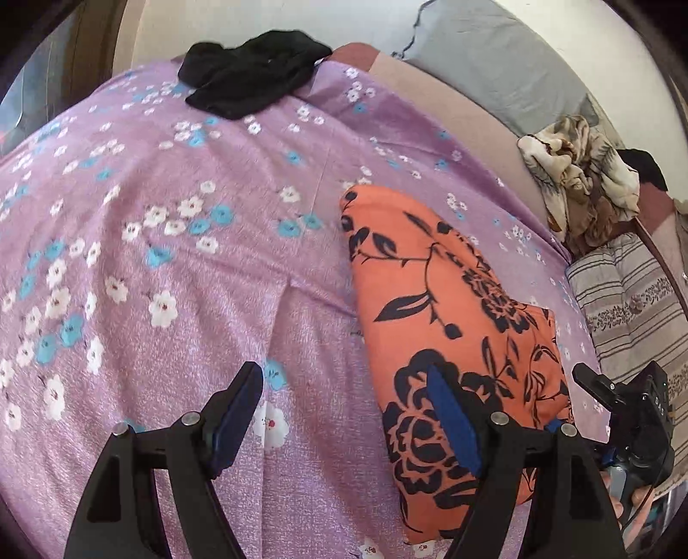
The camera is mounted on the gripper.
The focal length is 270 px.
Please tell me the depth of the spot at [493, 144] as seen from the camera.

17.9 inches

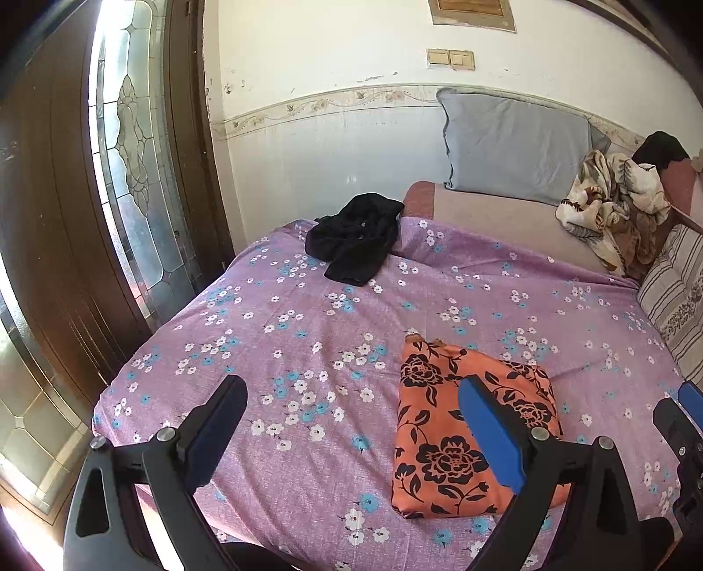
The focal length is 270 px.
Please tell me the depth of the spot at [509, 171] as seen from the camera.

26.4 inches

